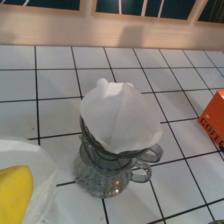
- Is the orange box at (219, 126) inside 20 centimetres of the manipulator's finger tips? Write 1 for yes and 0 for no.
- 0
